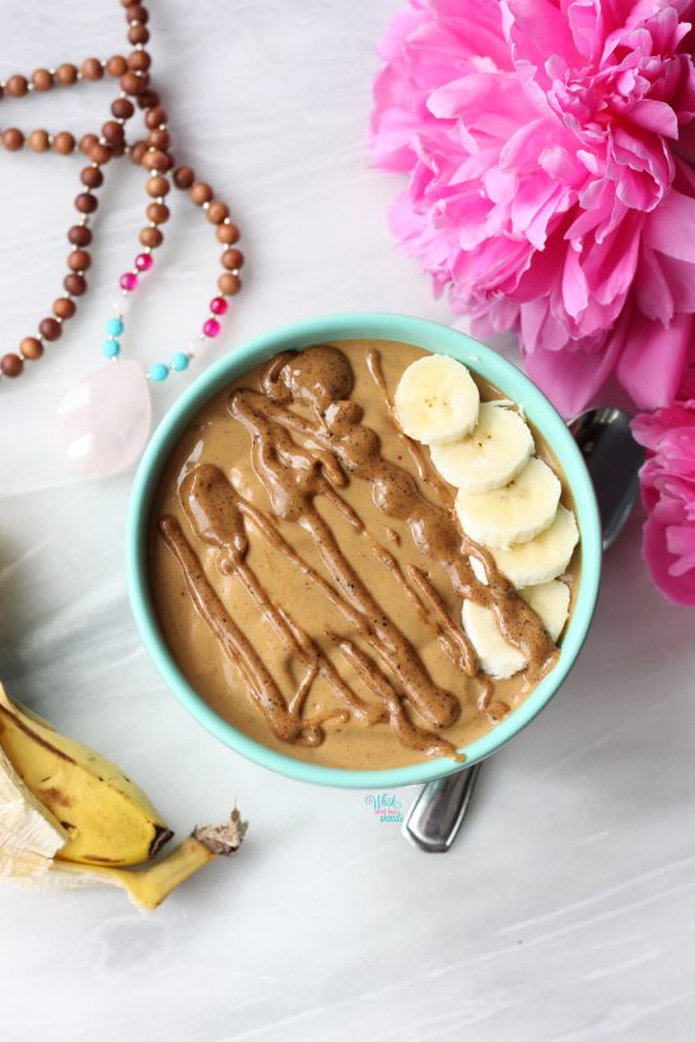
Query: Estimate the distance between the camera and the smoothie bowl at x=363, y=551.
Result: 553 mm
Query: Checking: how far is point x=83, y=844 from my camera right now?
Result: 584 mm
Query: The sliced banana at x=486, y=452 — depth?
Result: 560 mm
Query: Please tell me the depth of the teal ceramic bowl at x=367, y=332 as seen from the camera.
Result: 568 mm
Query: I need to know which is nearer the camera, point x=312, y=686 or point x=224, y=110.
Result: Point x=312, y=686
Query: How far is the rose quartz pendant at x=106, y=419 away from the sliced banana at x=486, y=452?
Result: 138 mm
